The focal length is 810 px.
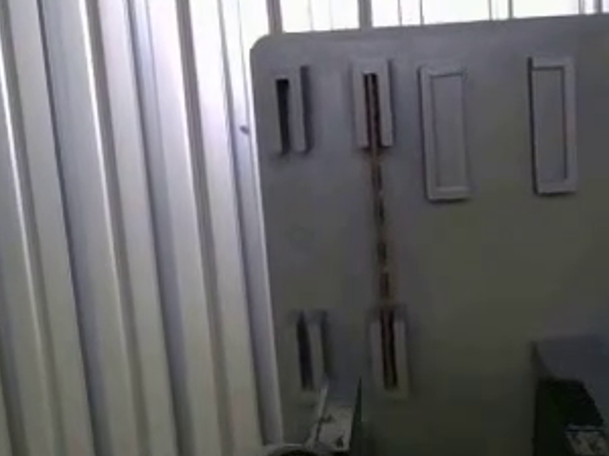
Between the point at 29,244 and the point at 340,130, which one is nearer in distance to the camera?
the point at 340,130

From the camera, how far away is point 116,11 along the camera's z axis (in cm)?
35.5

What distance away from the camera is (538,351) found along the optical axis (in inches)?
13.64

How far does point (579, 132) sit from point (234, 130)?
5.97 inches

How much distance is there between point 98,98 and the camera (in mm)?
363

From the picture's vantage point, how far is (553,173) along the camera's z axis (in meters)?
0.336

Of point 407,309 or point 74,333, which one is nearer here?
point 407,309

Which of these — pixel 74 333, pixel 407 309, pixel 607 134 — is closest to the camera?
pixel 607 134

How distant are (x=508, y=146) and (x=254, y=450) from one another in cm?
18.4

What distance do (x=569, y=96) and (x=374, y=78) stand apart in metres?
0.083

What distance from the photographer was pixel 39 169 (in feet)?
1.217

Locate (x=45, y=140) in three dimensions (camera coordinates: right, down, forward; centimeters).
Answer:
(-11.4, -3.9, 36.8)

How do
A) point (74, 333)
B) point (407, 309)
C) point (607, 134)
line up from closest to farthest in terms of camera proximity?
point (607, 134) → point (407, 309) → point (74, 333)

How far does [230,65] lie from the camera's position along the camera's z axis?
355 mm

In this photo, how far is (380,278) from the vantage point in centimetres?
35.7

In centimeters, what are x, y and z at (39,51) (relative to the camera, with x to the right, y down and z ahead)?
(-11.5, -7.8, 36.1)

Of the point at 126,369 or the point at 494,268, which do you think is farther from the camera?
the point at 126,369

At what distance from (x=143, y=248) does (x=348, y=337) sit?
101mm

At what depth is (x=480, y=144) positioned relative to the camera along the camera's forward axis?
0.342 metres

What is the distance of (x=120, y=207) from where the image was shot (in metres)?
0.372

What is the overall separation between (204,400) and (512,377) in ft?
0.471

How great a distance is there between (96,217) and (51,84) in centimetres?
6.3

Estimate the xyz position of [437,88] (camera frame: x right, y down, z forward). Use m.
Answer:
(0.056, -0.059, 0.334)
